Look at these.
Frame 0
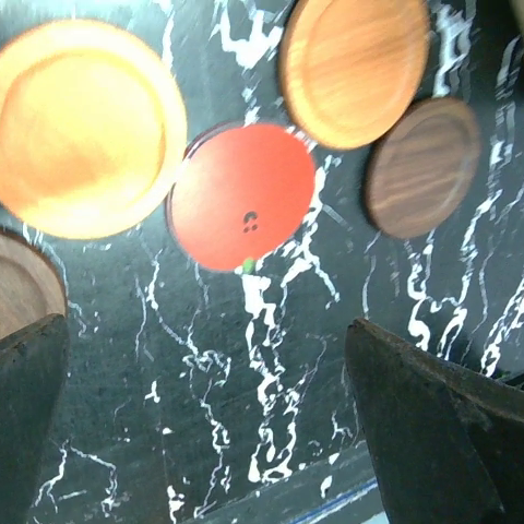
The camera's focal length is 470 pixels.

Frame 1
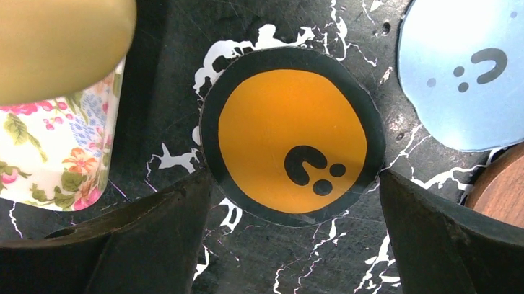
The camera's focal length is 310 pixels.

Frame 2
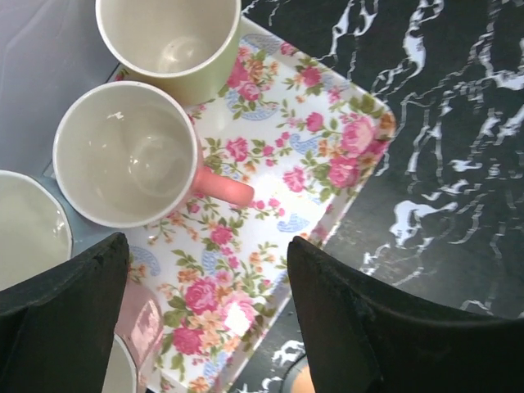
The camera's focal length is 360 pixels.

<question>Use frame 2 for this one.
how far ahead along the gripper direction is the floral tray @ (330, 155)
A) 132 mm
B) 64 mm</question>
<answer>A)</answer>
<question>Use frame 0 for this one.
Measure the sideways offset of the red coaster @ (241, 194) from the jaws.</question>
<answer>17 mm to the right.</answer>
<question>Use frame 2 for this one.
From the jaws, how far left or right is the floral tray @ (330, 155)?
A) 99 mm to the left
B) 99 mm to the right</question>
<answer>B)</answer>
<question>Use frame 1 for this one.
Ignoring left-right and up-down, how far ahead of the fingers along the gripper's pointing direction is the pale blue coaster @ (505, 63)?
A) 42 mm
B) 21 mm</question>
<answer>B)</answer>
